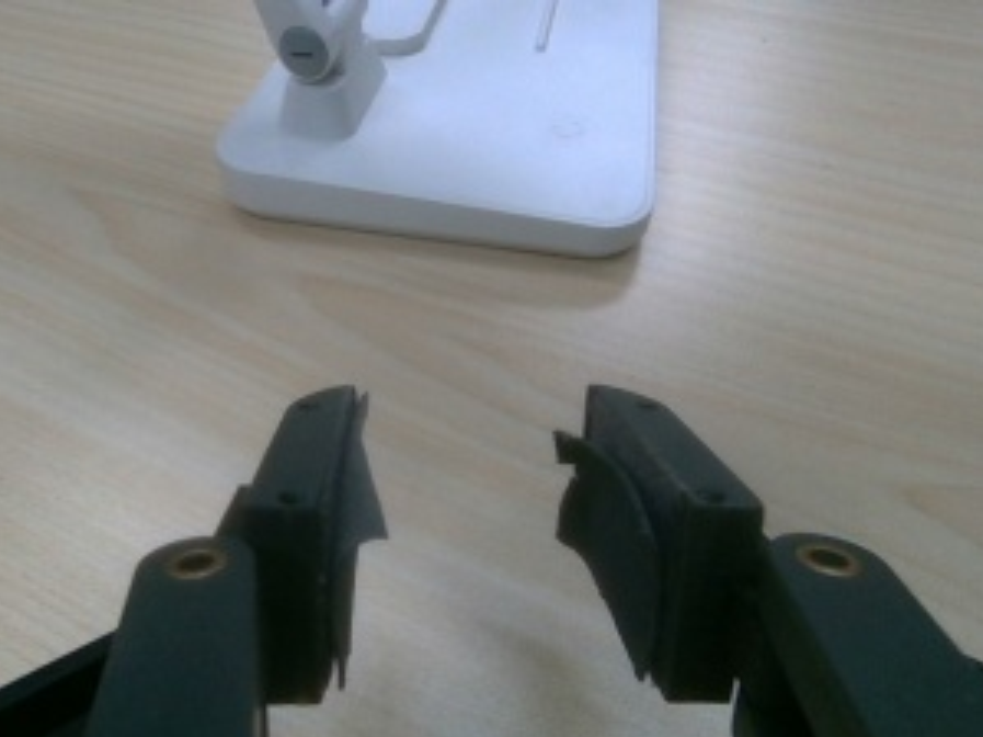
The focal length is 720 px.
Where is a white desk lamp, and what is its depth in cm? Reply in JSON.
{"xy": [452, 116], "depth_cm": 21.1}
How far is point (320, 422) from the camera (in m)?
0.089
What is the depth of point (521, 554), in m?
0.138
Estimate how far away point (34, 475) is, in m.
0.153
